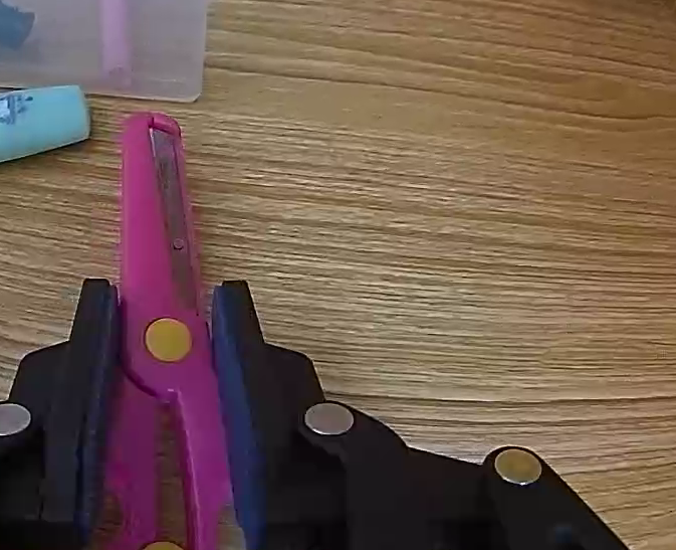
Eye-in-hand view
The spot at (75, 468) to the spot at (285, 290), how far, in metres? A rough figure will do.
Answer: They're about 0.09 m apart.
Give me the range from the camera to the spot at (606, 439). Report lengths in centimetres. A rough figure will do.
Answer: It's roughly 15 cm from the lens.
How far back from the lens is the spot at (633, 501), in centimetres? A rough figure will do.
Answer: Roughly 14 cm from the viewpoint.
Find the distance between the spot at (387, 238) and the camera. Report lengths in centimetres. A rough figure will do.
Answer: Somewhere near 17 cm.
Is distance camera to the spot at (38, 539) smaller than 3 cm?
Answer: no
